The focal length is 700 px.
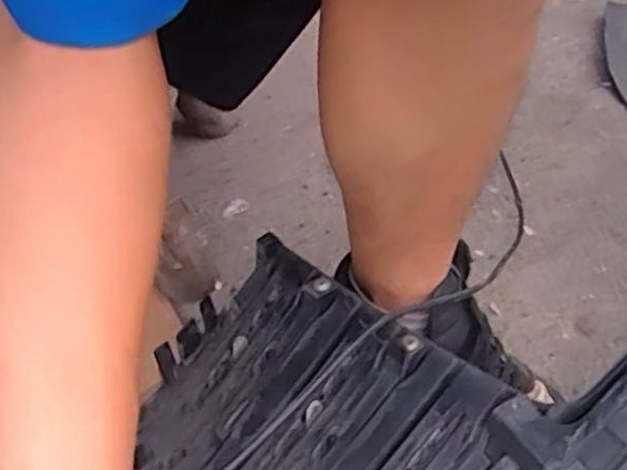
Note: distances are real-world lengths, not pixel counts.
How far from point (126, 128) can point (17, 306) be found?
8.0 cm

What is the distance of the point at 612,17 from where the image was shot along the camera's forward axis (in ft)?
3.119

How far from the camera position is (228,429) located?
0.495 metres

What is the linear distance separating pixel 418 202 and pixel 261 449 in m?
0.204

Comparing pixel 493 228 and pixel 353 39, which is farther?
pixel 493 228

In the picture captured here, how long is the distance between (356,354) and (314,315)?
0.146ft

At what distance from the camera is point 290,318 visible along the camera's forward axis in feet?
1.600

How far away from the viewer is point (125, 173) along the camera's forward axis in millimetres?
297

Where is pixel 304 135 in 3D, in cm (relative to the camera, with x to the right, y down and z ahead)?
(-0.6, -11.7, 84.8)

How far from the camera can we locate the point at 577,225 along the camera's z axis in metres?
0.724

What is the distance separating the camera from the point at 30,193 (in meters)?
0.292

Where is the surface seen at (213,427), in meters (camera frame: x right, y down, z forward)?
(-0.068, 0.137, 0.505)

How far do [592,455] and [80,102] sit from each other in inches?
11.75

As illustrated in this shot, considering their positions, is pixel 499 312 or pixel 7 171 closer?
pixel 7 171

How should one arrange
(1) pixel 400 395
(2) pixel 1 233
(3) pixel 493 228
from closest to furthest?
(2) pixel 1 233 → (1) pixel 400 395 → (3) pixel 493 228

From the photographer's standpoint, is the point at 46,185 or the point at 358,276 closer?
the point at 46,185

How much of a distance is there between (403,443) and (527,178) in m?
0.444

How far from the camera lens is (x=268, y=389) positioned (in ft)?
1.580

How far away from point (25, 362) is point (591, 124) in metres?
0.750

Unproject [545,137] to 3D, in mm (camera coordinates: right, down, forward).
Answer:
(284, -118, 819)

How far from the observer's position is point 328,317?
18.41 inches

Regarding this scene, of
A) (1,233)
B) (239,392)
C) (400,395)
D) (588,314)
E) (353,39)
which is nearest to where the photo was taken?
(1,233)

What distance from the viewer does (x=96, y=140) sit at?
0.294 m
